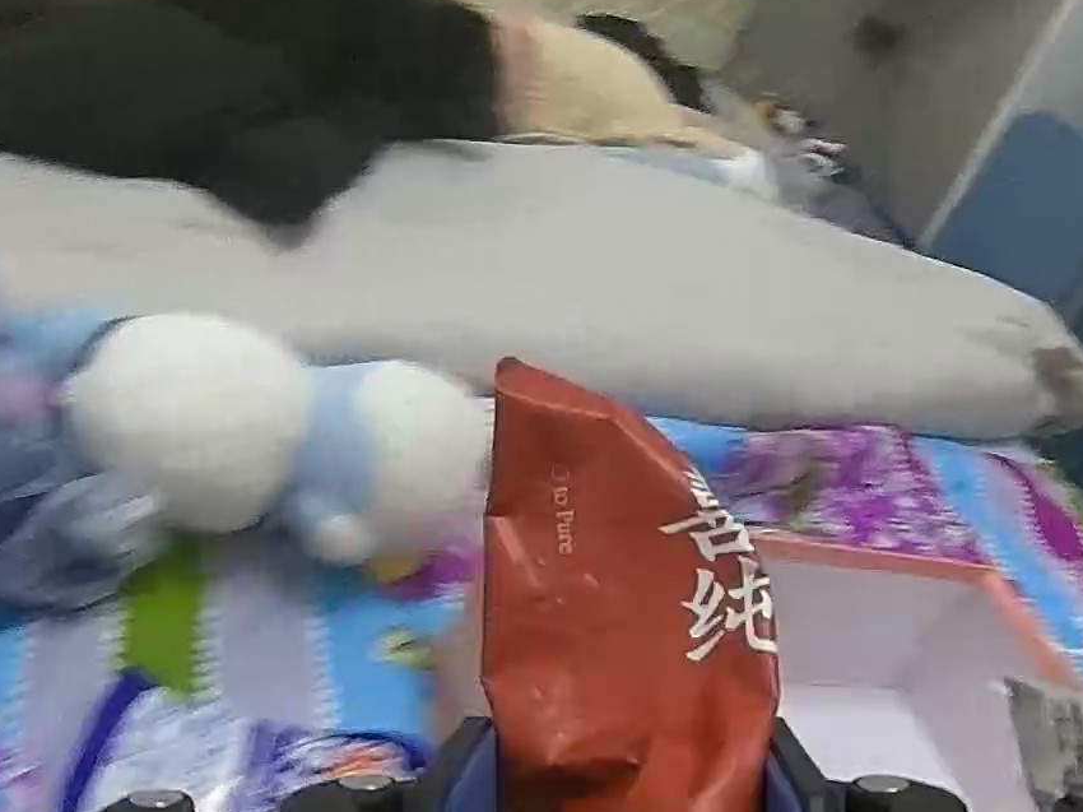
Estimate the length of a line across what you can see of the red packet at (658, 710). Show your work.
True size ≈ 4.3 cm
Endpoints: (485, 685), (771, 727)
Size in pixels = sqrt((771 - 485)^2 + (727 - 685)^2) = 289 px
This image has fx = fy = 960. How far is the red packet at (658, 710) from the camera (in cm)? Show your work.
Depth = focal length * true size / size in pixels = 960 * 4.3 / 289 = 14.3 cm
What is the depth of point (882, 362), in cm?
90.6
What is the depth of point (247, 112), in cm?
68.2
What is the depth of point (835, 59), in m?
2.08
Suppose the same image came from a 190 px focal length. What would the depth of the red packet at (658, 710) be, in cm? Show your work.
Depth = focal length * true size / size in pixels = 190 * 4.3 / 289 = 2.8 cm
